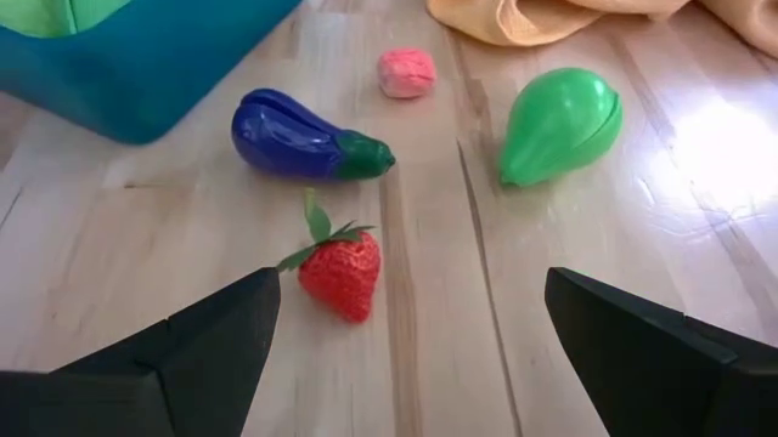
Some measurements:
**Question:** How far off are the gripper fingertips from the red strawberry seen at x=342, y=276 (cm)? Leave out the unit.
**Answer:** 4.5

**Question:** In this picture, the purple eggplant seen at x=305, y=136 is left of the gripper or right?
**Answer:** left

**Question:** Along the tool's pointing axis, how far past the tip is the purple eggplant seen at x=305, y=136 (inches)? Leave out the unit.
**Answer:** 3.1

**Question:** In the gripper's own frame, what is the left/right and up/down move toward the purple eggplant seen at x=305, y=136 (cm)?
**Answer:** left: 4.6; up: 2.8

